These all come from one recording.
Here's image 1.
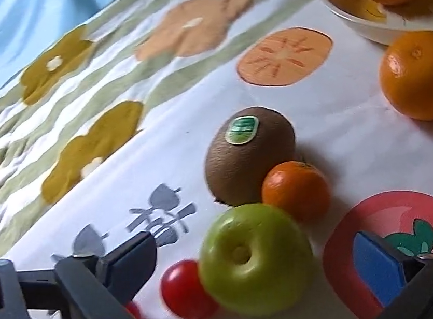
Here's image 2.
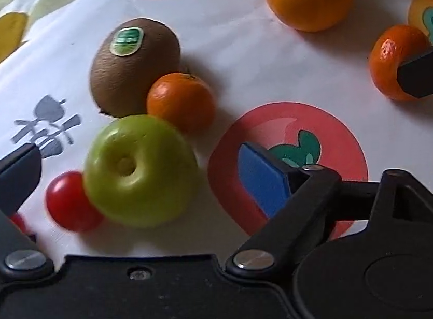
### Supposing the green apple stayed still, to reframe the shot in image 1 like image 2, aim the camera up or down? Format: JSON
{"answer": "down"}

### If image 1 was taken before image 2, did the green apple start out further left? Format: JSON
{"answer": "no"}

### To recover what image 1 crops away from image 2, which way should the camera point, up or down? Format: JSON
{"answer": "down"}

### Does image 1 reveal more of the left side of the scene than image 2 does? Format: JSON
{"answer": "yes"}

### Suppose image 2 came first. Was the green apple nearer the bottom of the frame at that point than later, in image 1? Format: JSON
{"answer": "no"}

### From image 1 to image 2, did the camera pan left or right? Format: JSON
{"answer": "right"}

